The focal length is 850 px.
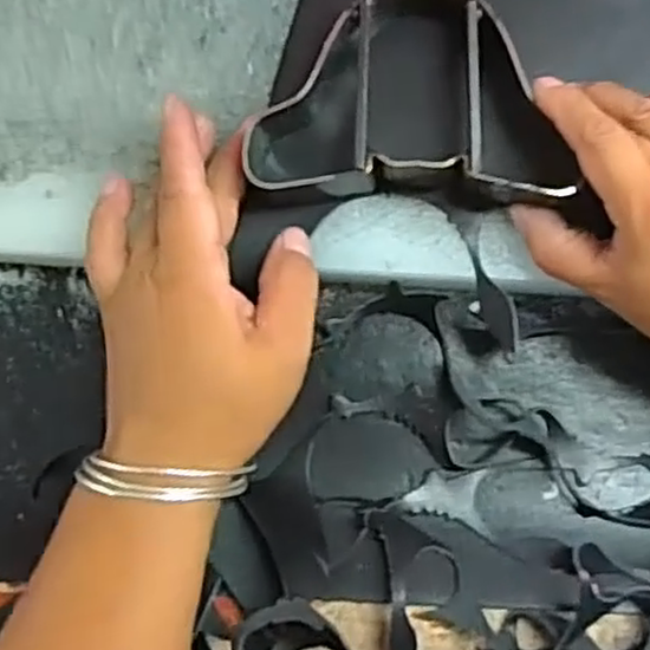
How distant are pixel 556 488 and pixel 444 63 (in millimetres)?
204

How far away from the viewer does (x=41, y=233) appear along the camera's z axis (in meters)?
0.397

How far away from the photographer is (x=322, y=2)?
1.305 ft

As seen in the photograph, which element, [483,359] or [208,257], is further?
[483,359]

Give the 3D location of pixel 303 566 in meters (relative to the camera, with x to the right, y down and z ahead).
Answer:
(-0.007, 0.098, 0.372)

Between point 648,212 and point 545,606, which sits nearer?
point 648,212

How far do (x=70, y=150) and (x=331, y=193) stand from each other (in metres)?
0.117

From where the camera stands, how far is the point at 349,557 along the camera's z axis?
1.254 feet

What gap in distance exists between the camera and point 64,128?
1.307 feet

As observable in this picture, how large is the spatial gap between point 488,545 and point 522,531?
0.66 inches

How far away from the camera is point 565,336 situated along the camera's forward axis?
0.398 meters

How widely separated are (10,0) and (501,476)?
310mm

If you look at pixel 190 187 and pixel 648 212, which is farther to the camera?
pixel 190 187

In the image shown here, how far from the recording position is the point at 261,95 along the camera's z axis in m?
0.392

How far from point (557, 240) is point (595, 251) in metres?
0.017

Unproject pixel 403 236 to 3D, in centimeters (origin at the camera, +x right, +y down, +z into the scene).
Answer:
(3.6, -4.0, 37.7)

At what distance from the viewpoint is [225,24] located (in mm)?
397

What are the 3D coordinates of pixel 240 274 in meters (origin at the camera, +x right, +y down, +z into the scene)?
(-0.033, -0.022, 0.368)

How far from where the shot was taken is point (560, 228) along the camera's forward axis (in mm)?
346

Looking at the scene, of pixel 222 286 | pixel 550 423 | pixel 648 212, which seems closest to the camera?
pixel 648 212

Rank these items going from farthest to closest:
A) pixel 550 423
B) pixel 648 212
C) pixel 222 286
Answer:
pixel 550 423 > pixel 222 286 > pixel 648 212

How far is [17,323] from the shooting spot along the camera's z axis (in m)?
0.431

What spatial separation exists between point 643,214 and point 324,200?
0.463ft
